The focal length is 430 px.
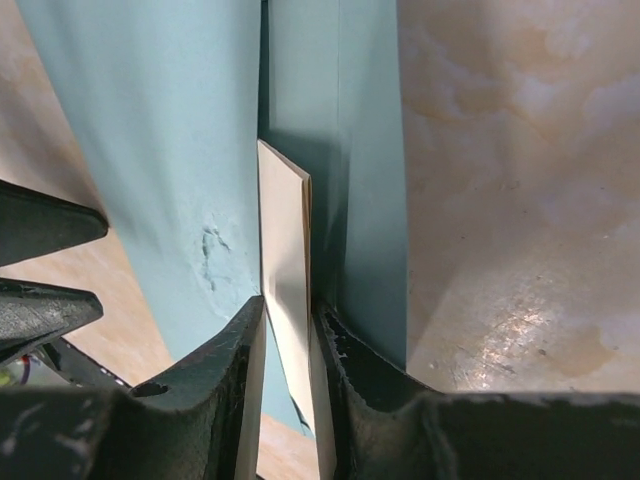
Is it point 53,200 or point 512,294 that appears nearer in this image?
point 512,294

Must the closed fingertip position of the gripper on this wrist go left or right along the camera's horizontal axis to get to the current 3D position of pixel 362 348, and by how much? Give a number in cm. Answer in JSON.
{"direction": "right", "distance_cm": 2.1}

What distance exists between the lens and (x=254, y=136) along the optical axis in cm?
11.4

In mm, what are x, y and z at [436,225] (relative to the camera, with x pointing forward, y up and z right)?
(106, 4, 28)

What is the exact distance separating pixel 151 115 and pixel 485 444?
12.8 cm

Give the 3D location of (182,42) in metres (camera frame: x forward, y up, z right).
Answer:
(0.107, 0.050, -0.035)

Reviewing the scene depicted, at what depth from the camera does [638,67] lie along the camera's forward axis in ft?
0.228

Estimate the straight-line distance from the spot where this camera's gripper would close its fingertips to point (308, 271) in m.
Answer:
0.032

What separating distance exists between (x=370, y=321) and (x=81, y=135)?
0.417ft

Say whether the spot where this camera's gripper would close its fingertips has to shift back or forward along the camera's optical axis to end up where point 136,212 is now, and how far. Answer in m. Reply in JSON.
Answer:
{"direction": "forward", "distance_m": 0.024}

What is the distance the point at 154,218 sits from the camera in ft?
0.547

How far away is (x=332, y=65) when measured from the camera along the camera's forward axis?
0.300 ft

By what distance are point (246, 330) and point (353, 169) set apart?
0.047 meters

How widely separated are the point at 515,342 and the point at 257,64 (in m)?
0.097

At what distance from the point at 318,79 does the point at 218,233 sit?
0.073 m

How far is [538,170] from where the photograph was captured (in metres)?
0.086

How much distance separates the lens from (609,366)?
0.351 feet

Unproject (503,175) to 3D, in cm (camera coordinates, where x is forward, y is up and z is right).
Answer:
(9.0, 1.3, 3.8)

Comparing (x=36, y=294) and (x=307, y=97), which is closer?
(x=307, y=97)

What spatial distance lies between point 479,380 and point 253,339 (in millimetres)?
71

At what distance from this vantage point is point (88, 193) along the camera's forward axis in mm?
186

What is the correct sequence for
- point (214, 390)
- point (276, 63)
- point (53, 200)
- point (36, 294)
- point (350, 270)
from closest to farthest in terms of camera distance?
point (214, 390), point (276, 63), point (350, 270), point (36, 294), point (53, 200)

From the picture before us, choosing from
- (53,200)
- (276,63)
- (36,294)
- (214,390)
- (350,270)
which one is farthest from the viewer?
(53,200)

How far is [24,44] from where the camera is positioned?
0.466ft

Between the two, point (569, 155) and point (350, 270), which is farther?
point (350, 270)

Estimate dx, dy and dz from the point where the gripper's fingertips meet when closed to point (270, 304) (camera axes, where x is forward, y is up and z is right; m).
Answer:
(0.006, -0.002, -0.007)

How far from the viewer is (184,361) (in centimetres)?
8.8
